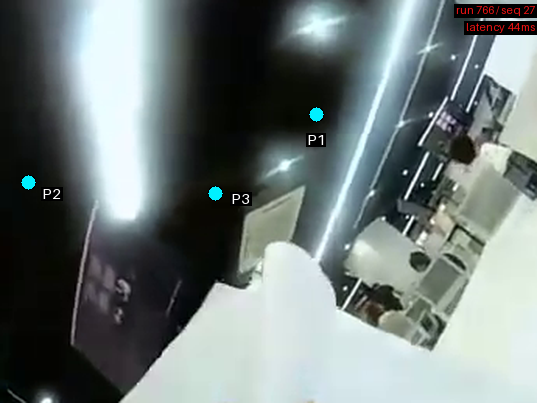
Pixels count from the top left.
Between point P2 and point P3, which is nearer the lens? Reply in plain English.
Looking at point P3 and point P2, what sits nearer the lens is point P2.
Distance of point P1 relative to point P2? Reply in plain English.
Point P2 and point P1 sit about 2.90 metres from each other.
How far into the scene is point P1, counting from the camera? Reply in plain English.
The distance from the camera to point P1 is 3.58 metres.
